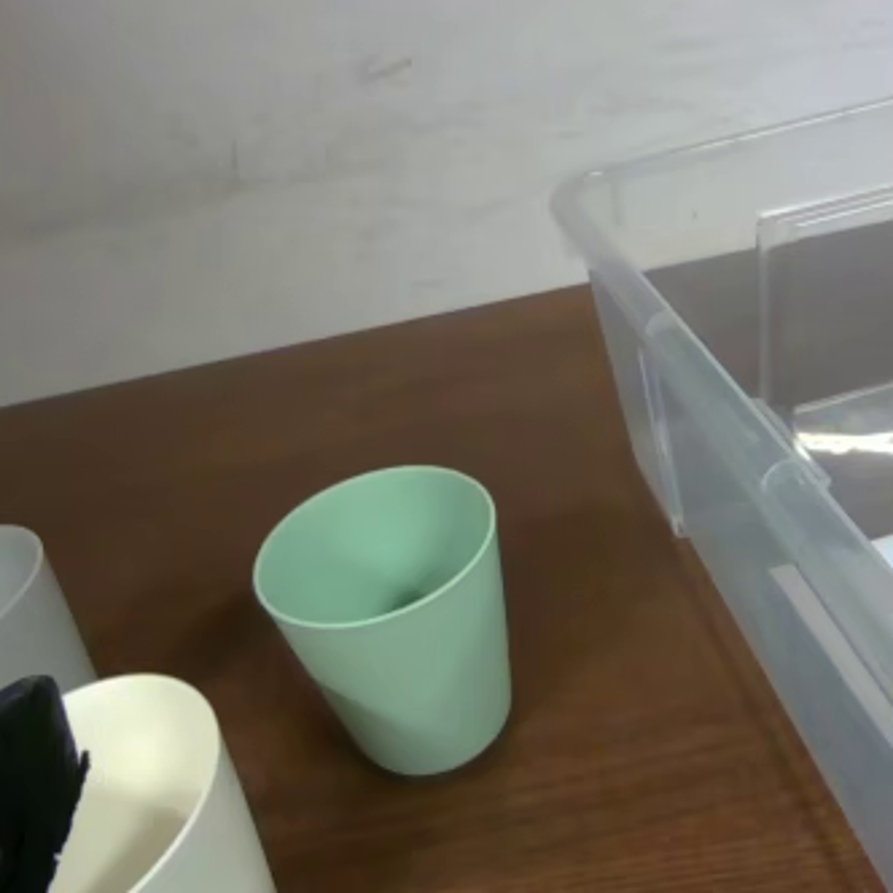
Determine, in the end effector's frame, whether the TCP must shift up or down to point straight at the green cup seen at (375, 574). Down.
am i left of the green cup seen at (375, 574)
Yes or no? no
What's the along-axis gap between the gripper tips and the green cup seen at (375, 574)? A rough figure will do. 19 cm forward.
